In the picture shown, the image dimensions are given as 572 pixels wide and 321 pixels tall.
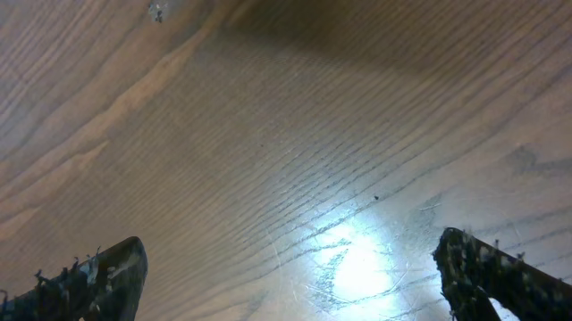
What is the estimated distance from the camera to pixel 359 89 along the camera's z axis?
0.20 meters

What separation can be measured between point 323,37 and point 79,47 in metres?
0.19

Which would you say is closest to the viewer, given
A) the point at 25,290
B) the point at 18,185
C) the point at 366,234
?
the point at 366,234

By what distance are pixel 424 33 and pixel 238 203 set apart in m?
0.18

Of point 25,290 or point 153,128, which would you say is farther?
point 25,290

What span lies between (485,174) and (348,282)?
0.13 meters

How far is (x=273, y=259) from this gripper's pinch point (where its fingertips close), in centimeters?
14.8

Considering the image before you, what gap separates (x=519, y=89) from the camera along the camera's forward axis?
177mm

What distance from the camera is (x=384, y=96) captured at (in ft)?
0.63

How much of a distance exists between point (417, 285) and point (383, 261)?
31 mm

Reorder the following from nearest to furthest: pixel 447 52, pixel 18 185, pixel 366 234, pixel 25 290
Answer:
pixel 447 52
pixel 366 234
pixel 18 185
pixel 25 290

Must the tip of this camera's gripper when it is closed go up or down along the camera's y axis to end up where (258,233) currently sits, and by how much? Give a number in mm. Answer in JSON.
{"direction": "down", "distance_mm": 25}

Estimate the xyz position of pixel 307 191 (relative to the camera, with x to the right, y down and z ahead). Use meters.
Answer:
(0.018, 0.024, 0.218)

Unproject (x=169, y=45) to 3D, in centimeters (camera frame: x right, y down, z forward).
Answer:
(-8.4, -8.5, 21.3)

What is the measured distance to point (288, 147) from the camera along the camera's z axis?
21.3 cm

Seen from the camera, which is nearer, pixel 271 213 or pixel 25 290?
pixel 271 213

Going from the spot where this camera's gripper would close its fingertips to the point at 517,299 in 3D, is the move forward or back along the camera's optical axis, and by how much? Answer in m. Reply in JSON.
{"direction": "back", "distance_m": 0.031}

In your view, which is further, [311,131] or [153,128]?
[153,128]

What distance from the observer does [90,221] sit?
0.26 metres

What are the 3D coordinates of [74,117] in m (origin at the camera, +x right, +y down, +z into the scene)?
(-0.176, -0.036, 0.242)

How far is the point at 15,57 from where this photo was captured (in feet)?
0.79

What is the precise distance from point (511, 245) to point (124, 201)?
0.30m

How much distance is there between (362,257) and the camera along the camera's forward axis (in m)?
0.22

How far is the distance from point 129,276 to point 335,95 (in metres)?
0.16

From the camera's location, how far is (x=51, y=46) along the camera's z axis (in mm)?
232

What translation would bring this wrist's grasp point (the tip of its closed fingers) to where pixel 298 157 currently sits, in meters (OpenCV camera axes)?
(0.011, -0.036, 0.118)

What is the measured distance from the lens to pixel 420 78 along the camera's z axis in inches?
7.33
